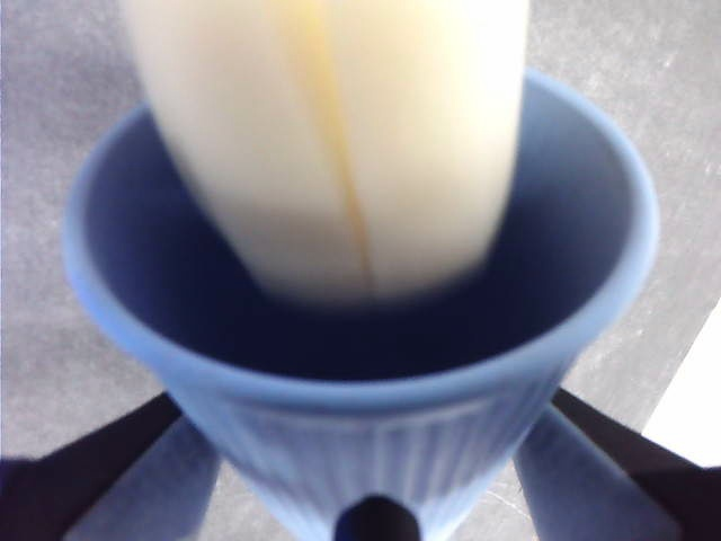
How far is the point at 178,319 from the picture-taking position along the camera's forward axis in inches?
3.71

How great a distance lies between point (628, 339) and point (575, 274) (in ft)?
1.577

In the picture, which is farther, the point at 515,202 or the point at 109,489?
the point at 515,202

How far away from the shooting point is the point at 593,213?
8.2 centimetres

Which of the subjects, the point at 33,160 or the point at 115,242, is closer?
the point at 115,242

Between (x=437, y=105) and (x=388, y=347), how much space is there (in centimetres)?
6.5

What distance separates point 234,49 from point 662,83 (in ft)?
0.960

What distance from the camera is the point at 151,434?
75 mm

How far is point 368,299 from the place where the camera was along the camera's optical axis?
0.127 m

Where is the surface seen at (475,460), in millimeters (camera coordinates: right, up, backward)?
(16, -30, -79)

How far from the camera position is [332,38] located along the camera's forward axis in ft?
0.345

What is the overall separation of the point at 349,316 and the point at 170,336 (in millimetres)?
49

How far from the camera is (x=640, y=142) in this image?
32.4cm

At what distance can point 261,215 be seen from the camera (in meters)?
0.110

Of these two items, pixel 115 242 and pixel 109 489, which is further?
pixel 115 242

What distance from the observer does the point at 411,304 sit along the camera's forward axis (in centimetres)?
12.8

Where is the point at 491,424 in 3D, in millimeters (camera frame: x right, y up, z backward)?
(16, -20, -66)
